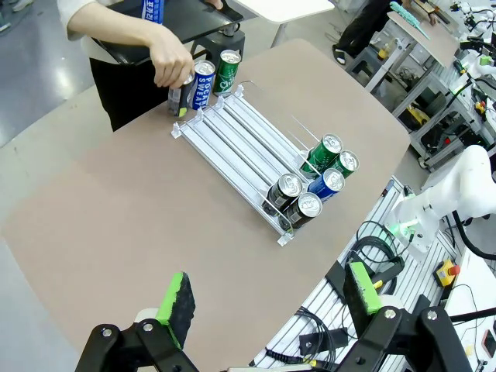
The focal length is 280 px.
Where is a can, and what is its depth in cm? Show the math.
Pixel: (288, 187)
Endpoints: (272, 185), (290, 202)
Size in pixels = √((290 - 272)² + (202 - 185)²) = 25 px
Real size ≈ 4.9 cm
Distance = focal length · real size / size in pixels = 280 · 4.9 / 25 = 54.9 cm
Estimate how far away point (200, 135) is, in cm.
67.7
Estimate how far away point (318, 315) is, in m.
0.720
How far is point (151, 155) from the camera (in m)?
0.628
